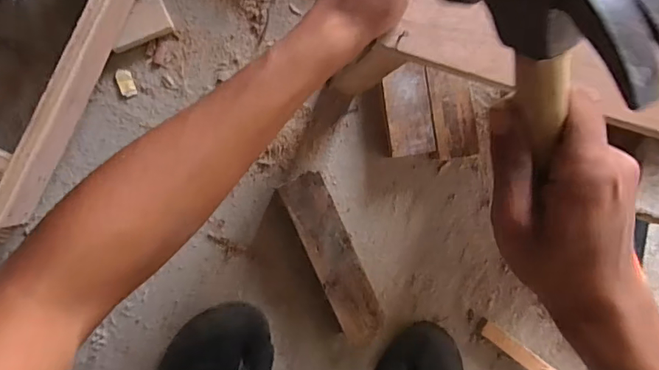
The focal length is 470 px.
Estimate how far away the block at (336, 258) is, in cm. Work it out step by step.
Endpoints: (296, 178), (371, 339)
Physical size ≈ 20.9 cm
Size in the image = √((371 - 296)² + (339 - 178)²) = 178 px
Distance from the camera = focal length × physical size / size in the image = 470 × 20.9 / 178 = 55.2 cm
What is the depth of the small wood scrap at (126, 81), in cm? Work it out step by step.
Endpoints: (120, 68), (130, 97)
Physical size ≈ 3.4 cm
Size in the image = √((130 - 120)² + (97 - 68)²) = 31 px
Distance from the camera = focal length × physical size / size in the image = 470 × 3.4 / 31 = 51.5 cm
